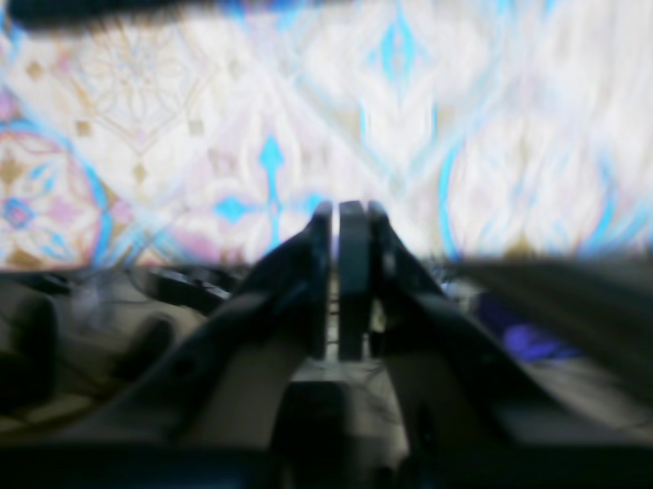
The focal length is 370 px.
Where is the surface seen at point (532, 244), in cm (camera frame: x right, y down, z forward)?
(10.0, 0.0, 17.3)

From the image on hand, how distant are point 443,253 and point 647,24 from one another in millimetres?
134

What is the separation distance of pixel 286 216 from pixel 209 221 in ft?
0.120

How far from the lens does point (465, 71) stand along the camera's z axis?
0.162 meters

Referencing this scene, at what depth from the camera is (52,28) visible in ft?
0.567

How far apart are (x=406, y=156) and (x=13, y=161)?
0.186 m

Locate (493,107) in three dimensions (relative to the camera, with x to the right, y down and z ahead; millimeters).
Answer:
(76, -62, 164)

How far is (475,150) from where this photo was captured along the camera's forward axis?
0.167 m

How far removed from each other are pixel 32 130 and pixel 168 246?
82mm

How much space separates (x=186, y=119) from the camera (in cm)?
17.4

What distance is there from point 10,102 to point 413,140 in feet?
0.617

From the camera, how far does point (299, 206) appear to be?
17.6 centimetres

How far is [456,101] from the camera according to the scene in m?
0.164

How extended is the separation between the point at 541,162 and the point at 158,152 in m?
0.178

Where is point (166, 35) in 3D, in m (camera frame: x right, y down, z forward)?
(-0.070, -0.093, 0.169)

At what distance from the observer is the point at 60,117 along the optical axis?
178mm

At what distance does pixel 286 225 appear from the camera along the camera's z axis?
178 mm

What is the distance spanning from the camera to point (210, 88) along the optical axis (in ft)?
0.561
